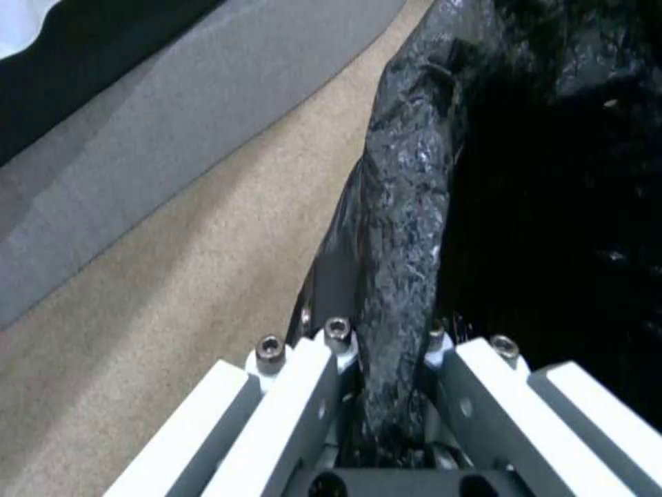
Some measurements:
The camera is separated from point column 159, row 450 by 66mm.
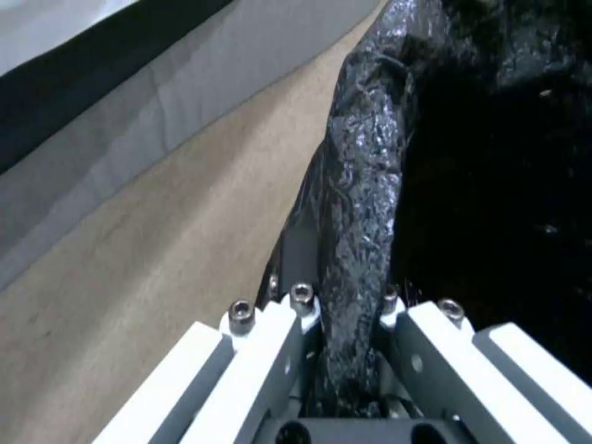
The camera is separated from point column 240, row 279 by 467mm.
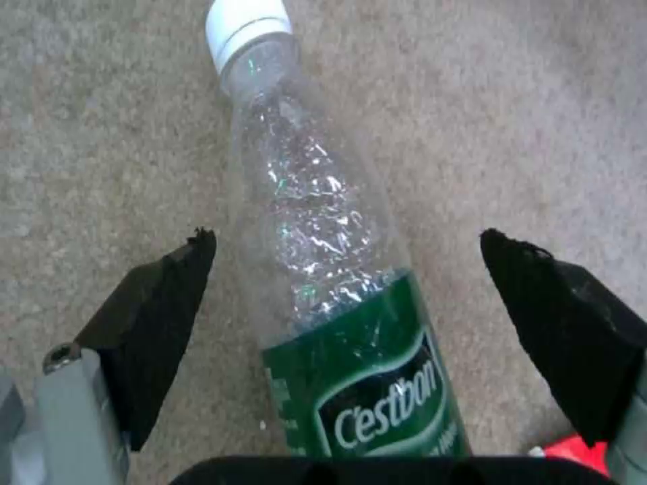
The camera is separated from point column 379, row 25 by 180mm.
